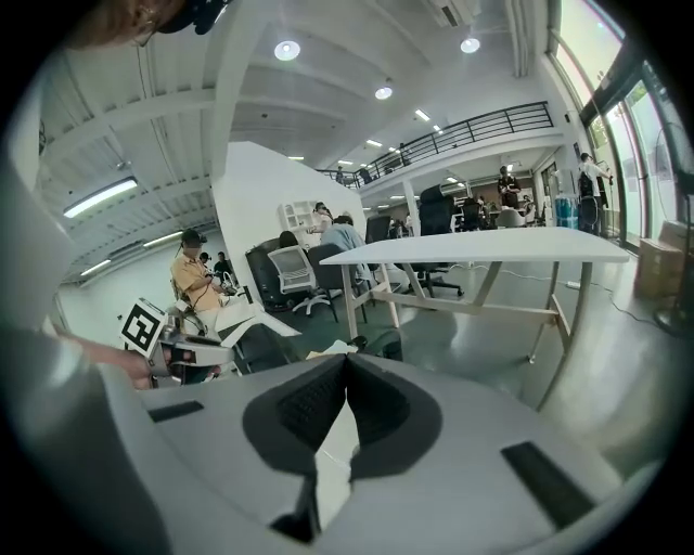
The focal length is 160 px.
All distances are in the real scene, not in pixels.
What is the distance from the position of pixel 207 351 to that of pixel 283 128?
756.5 centimetres

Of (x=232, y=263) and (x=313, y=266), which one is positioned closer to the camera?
(x=313, y=266)

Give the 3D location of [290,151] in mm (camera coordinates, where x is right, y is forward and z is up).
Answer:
(-2590, 6232, 5671)

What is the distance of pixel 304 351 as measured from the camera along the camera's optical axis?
1.303 metres

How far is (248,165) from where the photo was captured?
2.789m

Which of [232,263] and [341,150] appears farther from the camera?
[341,150]

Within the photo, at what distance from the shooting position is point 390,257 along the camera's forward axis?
56.4 cm

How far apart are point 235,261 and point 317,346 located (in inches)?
76.11

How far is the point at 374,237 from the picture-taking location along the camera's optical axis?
71.80 inches

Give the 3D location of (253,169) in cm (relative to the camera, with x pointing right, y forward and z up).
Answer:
(-199.8, 286.6, 225.2)

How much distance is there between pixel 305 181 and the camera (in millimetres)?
3703

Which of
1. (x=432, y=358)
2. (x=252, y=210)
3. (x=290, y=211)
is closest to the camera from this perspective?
(x=432, y=358)

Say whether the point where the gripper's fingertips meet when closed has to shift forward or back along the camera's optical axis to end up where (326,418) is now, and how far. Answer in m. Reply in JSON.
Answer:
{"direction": "back", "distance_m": 0.027}

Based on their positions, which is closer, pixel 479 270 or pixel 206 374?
pixel 206 374

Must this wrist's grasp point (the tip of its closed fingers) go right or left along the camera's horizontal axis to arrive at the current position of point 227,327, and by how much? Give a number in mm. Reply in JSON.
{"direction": "left", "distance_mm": 867}

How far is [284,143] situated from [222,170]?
5.639 m

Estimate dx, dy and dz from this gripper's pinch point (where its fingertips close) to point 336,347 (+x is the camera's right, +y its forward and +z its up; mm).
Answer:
(-29, 467, -217)

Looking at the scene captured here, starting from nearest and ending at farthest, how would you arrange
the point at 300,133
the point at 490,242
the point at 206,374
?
the point at 206,374, the point at 490,242, the point at 300,133

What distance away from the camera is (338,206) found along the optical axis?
438.6 centimetres

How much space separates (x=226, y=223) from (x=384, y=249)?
2556 millimetres

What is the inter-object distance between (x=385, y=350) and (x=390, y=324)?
3.840 ft

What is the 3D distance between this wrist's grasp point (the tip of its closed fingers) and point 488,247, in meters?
0.514

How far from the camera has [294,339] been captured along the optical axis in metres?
1.508

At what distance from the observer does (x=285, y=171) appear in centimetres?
336.4

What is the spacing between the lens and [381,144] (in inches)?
259.11

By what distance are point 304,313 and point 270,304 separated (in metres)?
0.713

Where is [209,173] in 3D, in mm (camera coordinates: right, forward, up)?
(-2206, 1922, 1627)
